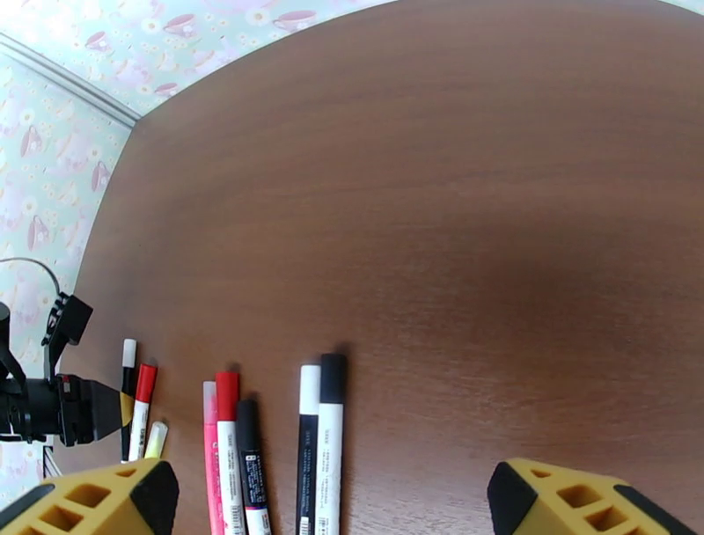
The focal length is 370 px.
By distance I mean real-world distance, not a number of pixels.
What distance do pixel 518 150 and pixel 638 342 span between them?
0.144m

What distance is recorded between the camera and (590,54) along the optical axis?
0.635 ft

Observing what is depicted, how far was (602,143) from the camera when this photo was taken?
0.595 feet

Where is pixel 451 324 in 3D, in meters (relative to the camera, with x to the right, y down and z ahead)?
(0.062, 0.017, 0.208)

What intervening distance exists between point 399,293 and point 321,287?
5.9cm

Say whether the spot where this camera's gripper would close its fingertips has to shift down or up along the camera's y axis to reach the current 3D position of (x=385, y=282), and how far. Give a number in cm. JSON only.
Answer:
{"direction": "up", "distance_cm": 5.6}

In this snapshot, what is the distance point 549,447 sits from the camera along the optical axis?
16.1 cm

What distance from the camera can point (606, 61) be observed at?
0.607ft

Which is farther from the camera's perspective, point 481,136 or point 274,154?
point 274,154

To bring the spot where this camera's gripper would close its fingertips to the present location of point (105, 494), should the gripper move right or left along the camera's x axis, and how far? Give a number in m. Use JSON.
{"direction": "left", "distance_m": 0.059}

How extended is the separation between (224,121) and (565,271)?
1.314ft

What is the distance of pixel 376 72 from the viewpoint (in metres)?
0.296

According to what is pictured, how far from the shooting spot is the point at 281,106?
0.350m

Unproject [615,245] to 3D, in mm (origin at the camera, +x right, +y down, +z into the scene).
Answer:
(158, -28, 168)

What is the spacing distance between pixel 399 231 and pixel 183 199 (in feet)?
0.916

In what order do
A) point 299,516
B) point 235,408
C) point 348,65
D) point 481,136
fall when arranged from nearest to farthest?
1. point 299,516
2. point 481,136
3. point 235,408
4. point 348,65

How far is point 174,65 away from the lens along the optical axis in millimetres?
505

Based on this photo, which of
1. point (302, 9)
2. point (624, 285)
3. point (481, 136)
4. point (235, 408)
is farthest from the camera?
point (302, 9)

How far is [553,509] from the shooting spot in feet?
0.198

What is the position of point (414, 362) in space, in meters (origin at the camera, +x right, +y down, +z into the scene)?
(0.041, 0.040, 0.214)

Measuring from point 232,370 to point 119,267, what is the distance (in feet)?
0.956

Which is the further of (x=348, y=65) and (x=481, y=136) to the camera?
(x=348, y=65)

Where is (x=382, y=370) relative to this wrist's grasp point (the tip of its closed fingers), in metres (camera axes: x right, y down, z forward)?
(0.021, -0.003, 0.133)

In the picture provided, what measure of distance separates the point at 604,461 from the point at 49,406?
1.390ft

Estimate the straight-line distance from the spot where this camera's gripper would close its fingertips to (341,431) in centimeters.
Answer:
13.1

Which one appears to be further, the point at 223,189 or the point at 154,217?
the point at 154,217

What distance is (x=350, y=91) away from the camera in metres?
0.304
